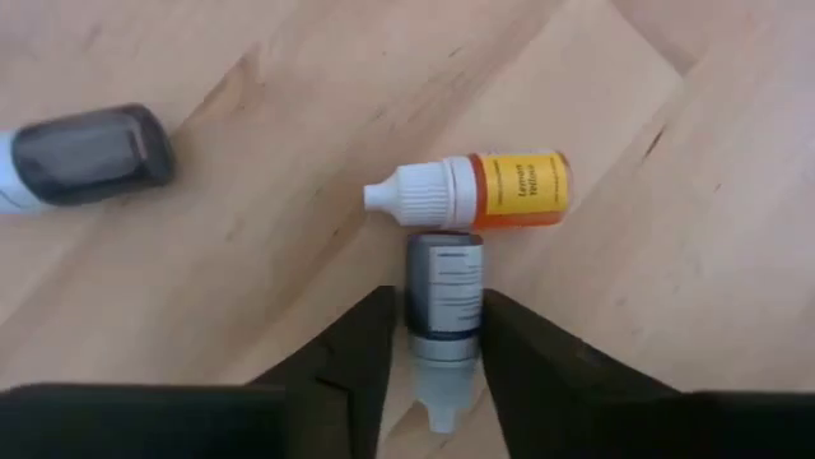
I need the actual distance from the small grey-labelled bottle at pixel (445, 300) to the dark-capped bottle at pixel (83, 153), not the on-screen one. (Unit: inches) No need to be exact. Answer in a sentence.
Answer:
From the small grey-labelled bottle at pixel (445, 300) to the dark-capped bottle at pixel (83, 153) it is 3 in.
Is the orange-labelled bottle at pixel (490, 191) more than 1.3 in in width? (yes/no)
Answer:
No
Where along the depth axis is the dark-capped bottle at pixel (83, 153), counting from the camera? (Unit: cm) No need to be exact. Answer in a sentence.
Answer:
The z-distance from the camera to the dark-capped bottle at pixel (83, 153) is 8 cm.
